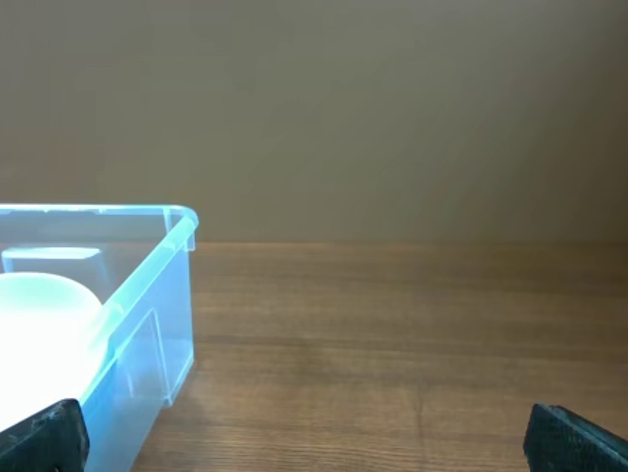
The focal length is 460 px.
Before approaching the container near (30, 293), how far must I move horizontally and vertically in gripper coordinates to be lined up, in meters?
Shift 0.223 m to the left and 0.103 m down.
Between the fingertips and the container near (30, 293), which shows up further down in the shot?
In the shot, the fingertips appear further down.
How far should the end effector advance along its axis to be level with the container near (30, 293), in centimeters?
The container near (30, 293): 23.4 cm.
